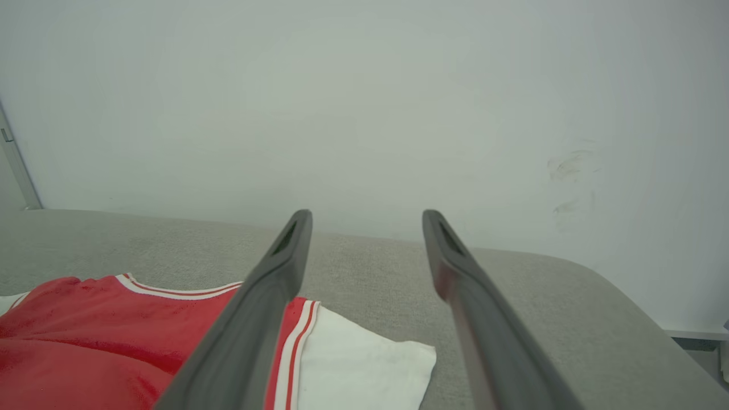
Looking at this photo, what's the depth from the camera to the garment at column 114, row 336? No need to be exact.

I'd say 23 centimeters.

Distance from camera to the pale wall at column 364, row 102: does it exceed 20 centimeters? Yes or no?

yes

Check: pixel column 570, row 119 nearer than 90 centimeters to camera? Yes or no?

yes

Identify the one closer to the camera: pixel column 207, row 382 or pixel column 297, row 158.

Pixel column 207, row 382 is closest.

